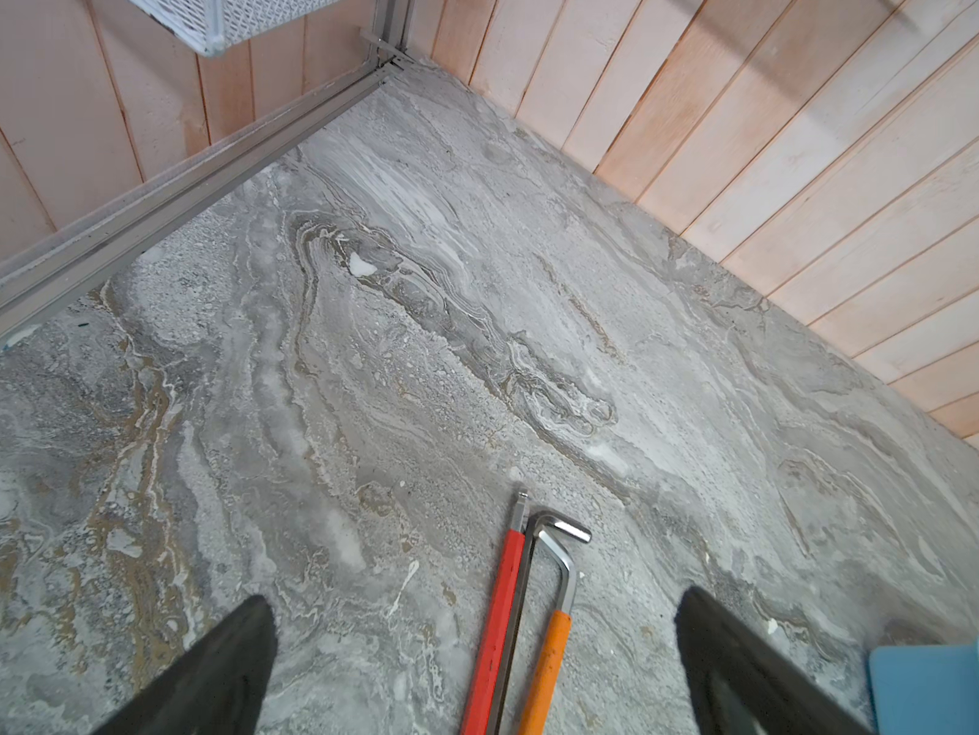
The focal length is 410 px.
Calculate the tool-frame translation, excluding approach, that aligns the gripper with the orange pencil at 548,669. 4.1cm right, then 14.2cm down
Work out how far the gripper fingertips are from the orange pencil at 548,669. 16.4cm
